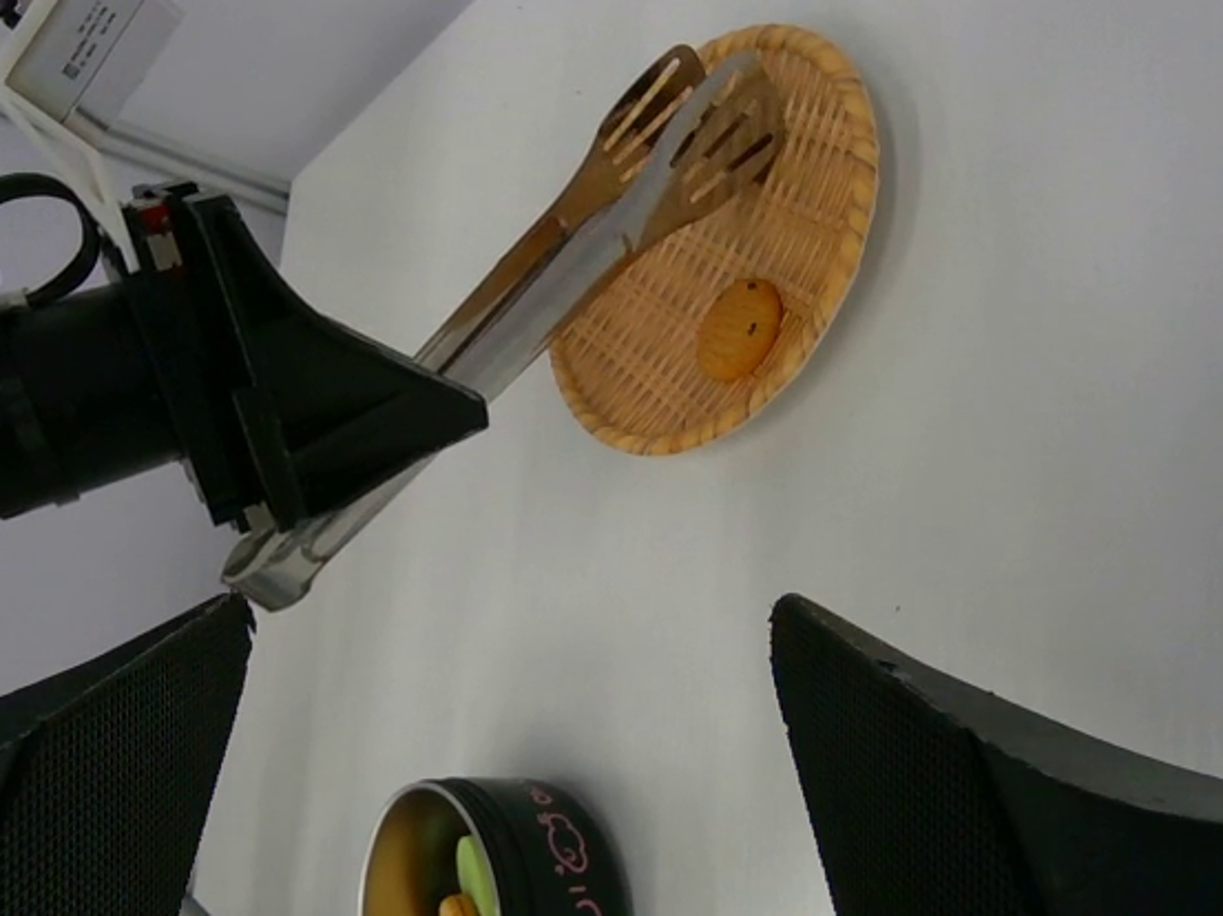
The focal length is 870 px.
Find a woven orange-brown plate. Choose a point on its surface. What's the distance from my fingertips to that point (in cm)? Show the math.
Where the fingertips would meet: at (504, 607), depth ≈ 14.9 cm
Woven orange-brown plate: at (631, 383), depth ≈ 38.1 cm
Ahead = object depth − fingertip depth = 38.1 − 14.9 = 23.2 cm
Right of the fingertips ≈ 5.0 cm
Down from the fingertips ≈ -6.7 cm
Straight-line distance = √(ahead² + right² + down²) = √(23.2² + 5.0² + (-6.7)²) = 24.7 cm
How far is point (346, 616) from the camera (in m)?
0.616
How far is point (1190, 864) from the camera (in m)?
0.057
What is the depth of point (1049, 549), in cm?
24.3
